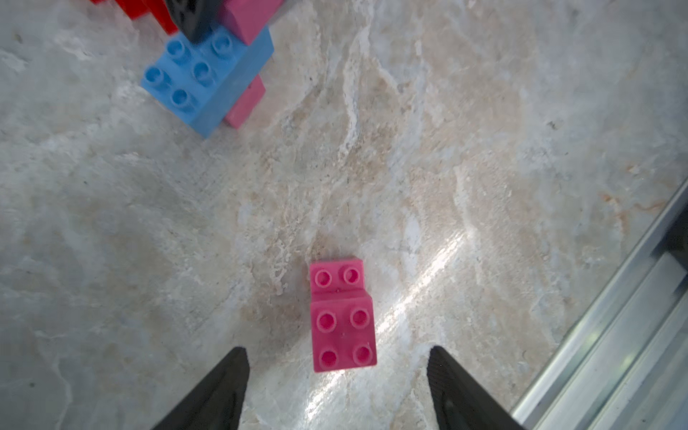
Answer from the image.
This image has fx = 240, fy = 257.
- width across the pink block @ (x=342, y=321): 3.0 centimetres
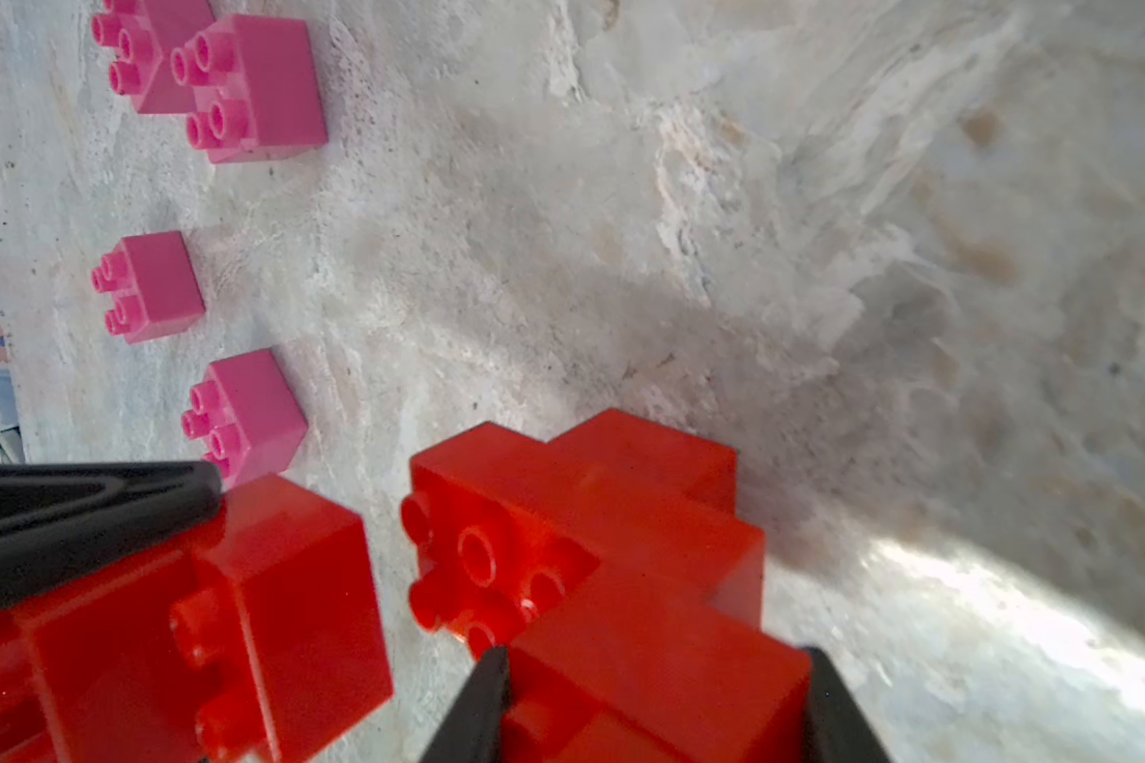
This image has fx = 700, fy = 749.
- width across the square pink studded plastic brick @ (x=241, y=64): 3.4 centimetres
